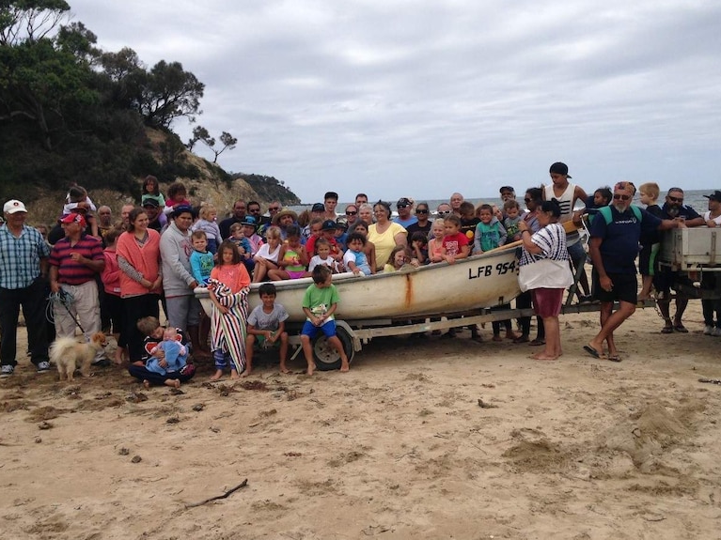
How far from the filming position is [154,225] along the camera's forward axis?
734cm

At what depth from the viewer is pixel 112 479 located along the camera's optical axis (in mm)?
3807

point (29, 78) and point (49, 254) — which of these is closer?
point (49, 254)

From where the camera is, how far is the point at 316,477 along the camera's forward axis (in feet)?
12.1

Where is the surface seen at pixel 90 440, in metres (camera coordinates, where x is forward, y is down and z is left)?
(4.51, 1.20, 1.90)

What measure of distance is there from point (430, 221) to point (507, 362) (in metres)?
2.30

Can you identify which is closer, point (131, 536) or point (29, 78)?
point (131, 536)

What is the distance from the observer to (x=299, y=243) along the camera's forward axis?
6619 mm

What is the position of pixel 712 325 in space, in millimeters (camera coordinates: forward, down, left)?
(7089, 618, -3919)

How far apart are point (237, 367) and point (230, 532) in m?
3.08

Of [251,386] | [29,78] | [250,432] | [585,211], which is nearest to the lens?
[250,432]

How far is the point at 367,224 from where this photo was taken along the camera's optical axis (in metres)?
7.52

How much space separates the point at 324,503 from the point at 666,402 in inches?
112

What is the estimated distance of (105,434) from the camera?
4636 mm

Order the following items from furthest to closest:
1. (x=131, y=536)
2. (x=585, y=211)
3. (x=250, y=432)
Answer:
1. (x=585, y=211)
2. (x=250, y=432)
3. (x=131, y=536)

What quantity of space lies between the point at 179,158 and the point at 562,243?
3287 centimetres

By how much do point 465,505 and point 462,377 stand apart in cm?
236

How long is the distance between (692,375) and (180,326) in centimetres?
482

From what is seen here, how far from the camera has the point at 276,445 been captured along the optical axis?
424 centimetres

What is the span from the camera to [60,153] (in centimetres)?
3046

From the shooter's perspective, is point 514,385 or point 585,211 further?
point 585,211

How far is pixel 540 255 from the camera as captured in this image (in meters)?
6.01

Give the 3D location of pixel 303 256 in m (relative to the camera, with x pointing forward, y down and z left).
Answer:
(6.58, -0.14, 0.59)
